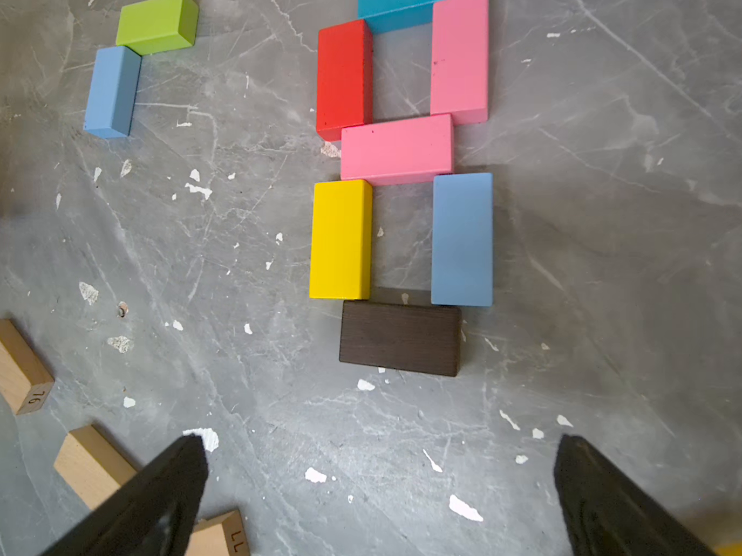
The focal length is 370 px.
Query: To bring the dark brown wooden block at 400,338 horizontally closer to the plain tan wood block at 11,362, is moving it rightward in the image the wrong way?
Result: yes
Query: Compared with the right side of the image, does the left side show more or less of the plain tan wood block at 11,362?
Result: more
